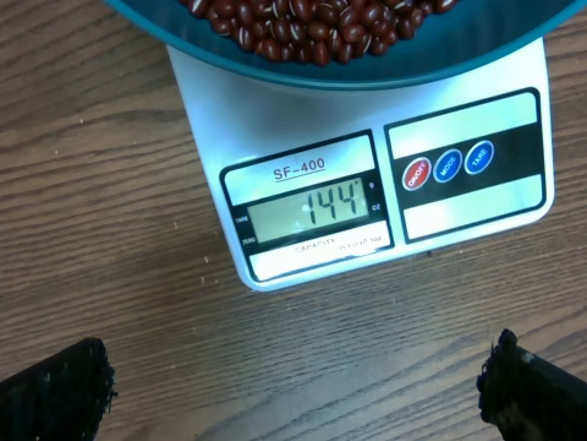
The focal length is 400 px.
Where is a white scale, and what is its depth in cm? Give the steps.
Position in the image: (360, 178)
Endpoints: (205, 169), (552, 161)
Apparent size = sqrt((552 - 205)^2 + (169 - 161)^2) = 347 px
True size ≈ 15.5 cm
Distance = focal length * true size / apparent size = 400 * 15.5 / 347 = 17.9 cm
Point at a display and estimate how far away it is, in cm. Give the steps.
Position in the image: (330, 203)
Endpoints: (254, 224), (365, 195)
Apparent size = sqrt((365 - 254)^2 + (224 - 195)^2) = 115 px
True size ≈ 5.2 cm
Distance = focal length * true size / apparent size = 400 * 5.2 / 115 = 18.1 cm
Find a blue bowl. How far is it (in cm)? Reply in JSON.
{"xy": [491, 38], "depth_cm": 9.8}
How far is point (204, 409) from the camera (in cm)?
21.5
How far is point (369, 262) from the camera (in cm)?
18.9
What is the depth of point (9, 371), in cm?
20.7
